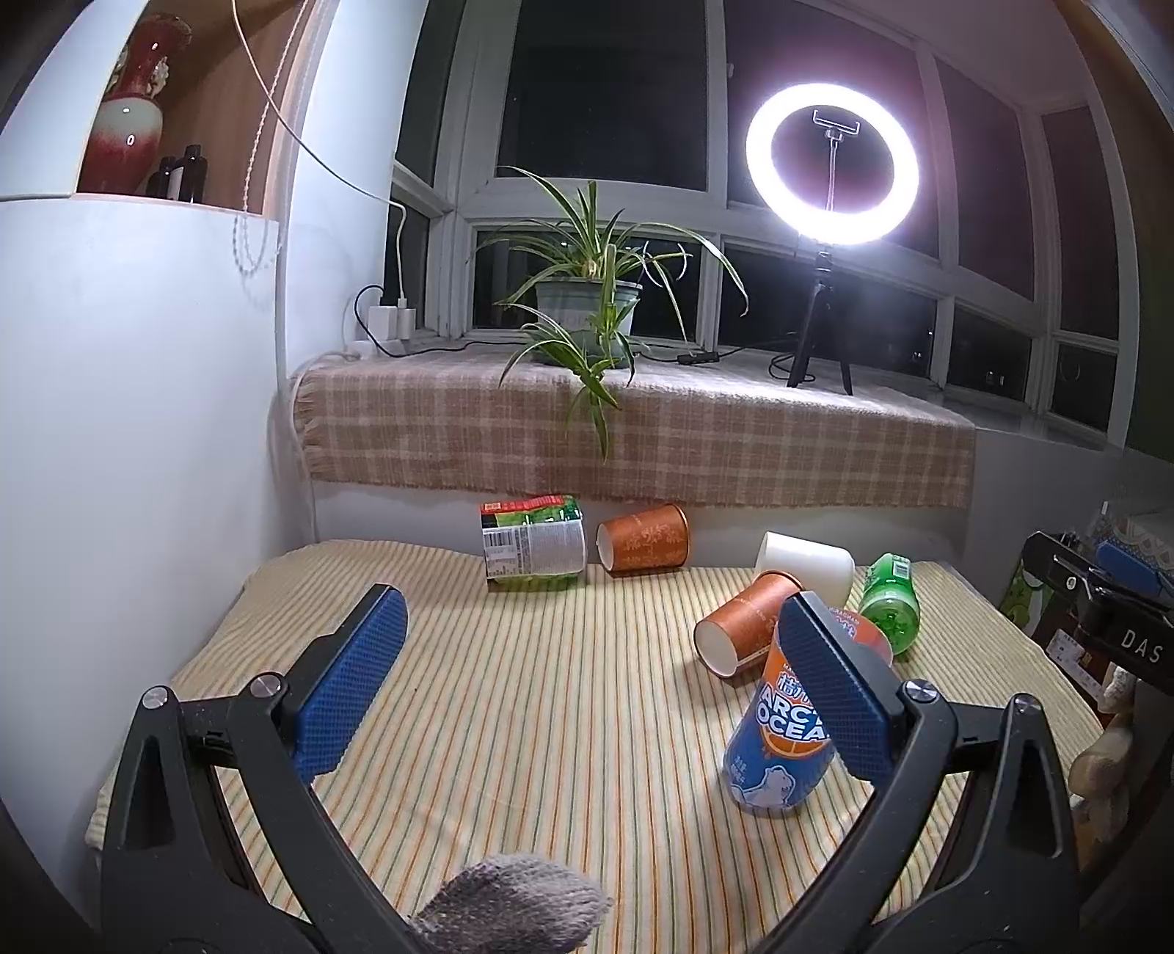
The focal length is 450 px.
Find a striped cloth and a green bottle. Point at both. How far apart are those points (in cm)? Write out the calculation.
Striped cloth: at (719, 435), depth ≈ 47.6 cm
Green bottle: at (890, 601), depth ≈ 31.6 cm
Gap across the image ≈ 19.3 cm
Depth gap = 47.6 − 31.6 = 16.0 cm
Straight-line distance = √(gap across the image² + depth gap²) = √(19.3² + 16.0²) = 25.1 cm
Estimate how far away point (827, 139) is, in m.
0.453
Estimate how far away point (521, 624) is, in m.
0.377
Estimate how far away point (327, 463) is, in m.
0.485
